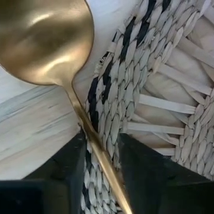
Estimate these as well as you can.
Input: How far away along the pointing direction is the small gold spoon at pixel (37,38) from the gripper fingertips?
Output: approx. 0.8cm
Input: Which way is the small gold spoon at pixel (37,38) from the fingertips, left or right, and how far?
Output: 3.4cm left
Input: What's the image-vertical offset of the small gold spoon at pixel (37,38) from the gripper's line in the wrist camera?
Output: 5.5cm up
